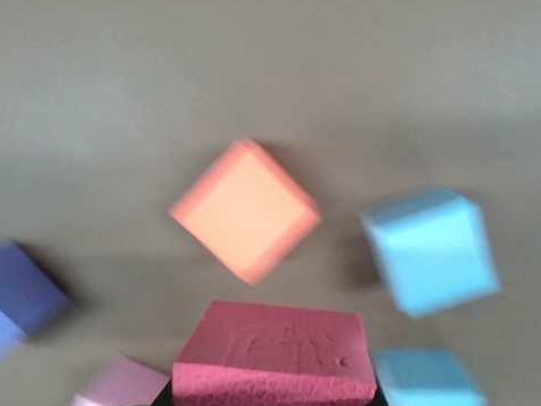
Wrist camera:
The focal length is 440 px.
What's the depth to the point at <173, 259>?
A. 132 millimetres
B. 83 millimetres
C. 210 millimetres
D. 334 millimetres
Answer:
D
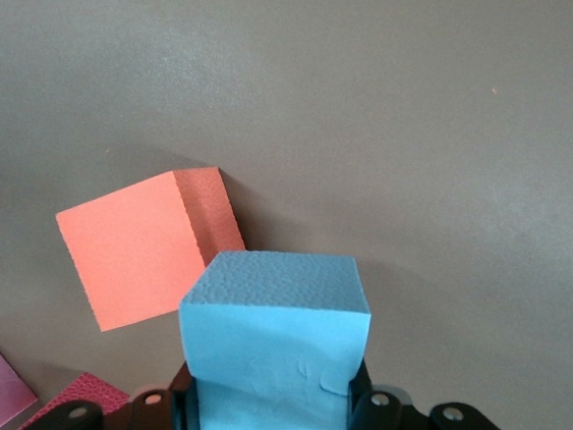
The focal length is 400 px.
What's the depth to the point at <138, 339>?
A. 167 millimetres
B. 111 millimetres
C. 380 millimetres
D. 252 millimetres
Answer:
D
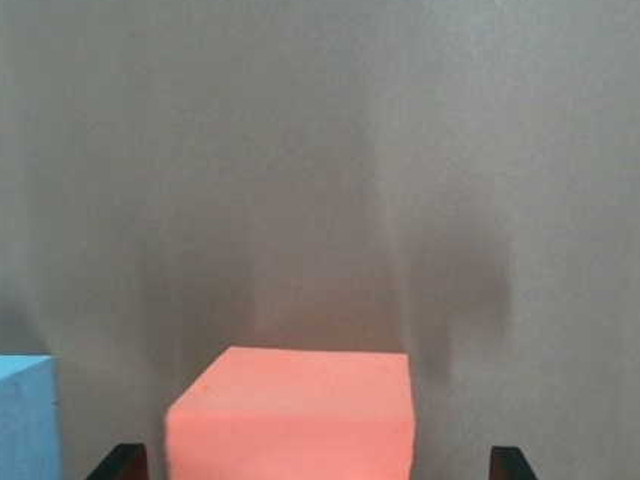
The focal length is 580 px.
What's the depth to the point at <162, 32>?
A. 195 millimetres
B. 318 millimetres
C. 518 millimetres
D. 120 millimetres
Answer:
A
